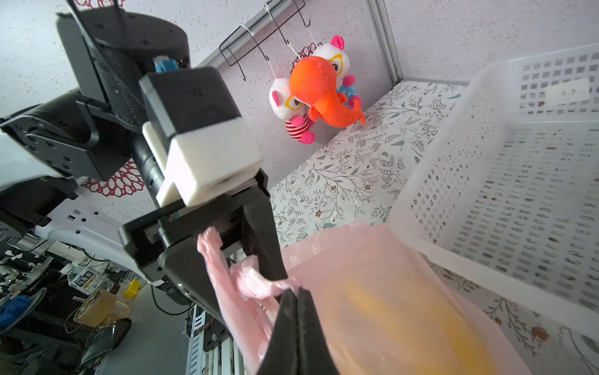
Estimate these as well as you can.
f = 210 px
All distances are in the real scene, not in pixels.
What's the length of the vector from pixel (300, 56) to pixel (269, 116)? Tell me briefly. Approximately 18.4 cm.
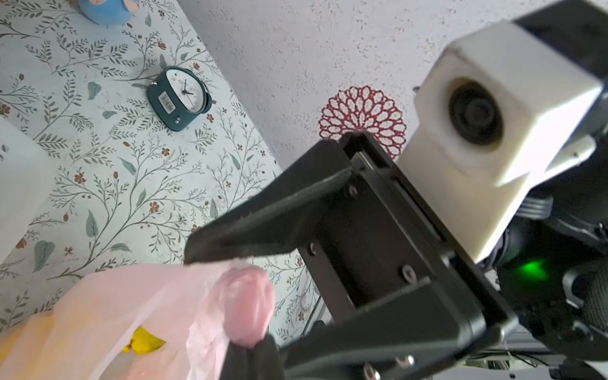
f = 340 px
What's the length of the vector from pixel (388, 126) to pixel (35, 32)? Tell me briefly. Approximately 57.5 cm.
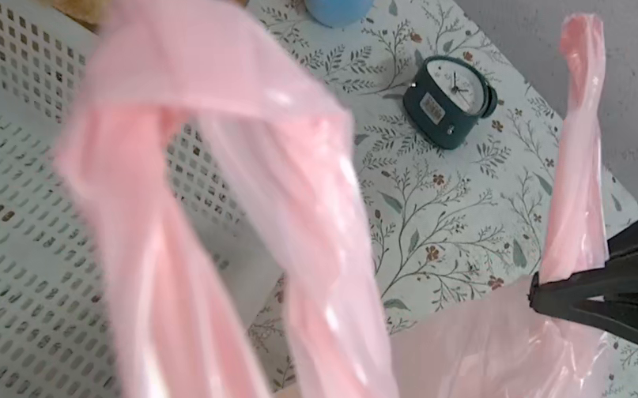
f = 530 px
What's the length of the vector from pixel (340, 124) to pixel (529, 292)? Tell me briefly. Approximately 19.7 cm.
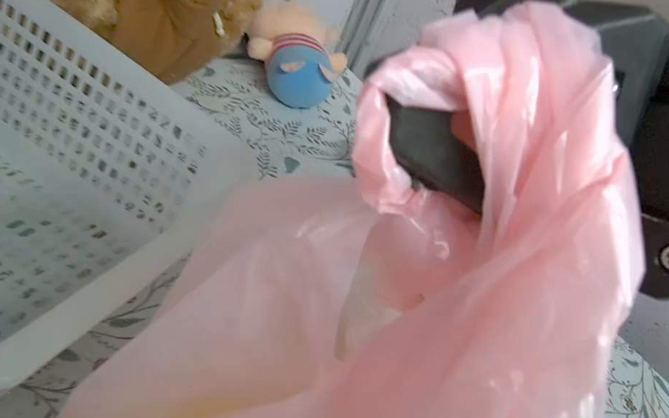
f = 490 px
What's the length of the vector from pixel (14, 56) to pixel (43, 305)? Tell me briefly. Approximately 17.4 cm.
